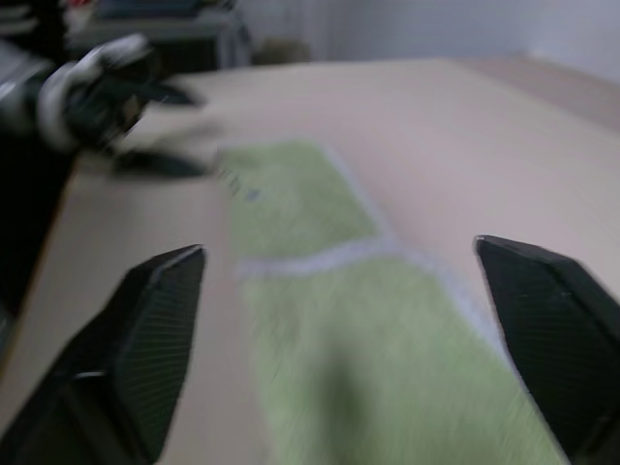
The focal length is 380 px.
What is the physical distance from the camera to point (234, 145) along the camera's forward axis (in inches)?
15.53

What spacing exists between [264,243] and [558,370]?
213 millimetres

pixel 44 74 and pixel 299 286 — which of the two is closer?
pixel 299 286

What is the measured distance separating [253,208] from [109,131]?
0.454 feet

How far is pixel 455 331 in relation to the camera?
0.206 m

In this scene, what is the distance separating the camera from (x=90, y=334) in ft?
0.199

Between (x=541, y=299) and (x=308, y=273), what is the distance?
0.174m

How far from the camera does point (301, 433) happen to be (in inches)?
6.59

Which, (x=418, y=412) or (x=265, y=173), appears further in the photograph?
(x=265, y=173)

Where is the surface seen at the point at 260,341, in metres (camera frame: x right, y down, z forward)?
(-0.025, 0.059, 0.207)

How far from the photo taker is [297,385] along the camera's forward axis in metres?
0.185

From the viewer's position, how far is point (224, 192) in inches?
12.75

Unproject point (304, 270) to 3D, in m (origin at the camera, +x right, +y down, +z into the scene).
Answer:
(-0.001, 0.025, 0.244)

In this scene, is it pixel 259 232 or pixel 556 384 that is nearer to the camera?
pixel 556 384

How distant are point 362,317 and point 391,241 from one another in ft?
0.243

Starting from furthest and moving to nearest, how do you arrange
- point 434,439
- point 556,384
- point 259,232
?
1. point 259,232
2. point 434,439
3. point 556,384

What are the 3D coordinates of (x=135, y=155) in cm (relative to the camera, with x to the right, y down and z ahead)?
(-16.1, -7.0, 35.8)

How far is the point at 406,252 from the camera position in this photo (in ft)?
0.852

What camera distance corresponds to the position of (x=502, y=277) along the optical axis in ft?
0.294

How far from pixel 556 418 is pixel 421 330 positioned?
13.7 cm

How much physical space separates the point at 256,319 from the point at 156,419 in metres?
0.153

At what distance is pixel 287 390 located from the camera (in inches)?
7.23

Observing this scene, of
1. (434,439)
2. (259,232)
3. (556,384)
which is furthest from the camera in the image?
(259,232)
